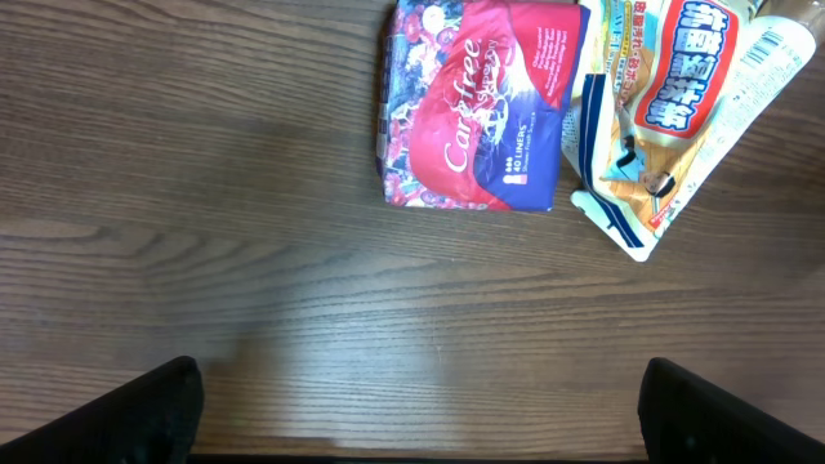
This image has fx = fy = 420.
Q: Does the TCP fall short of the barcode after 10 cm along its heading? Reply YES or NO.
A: YES
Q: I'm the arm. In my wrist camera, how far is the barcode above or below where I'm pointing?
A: 6.6 cm up in the tool frame.
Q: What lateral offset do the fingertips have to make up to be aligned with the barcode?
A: It comes to 24.1 cm to the right.
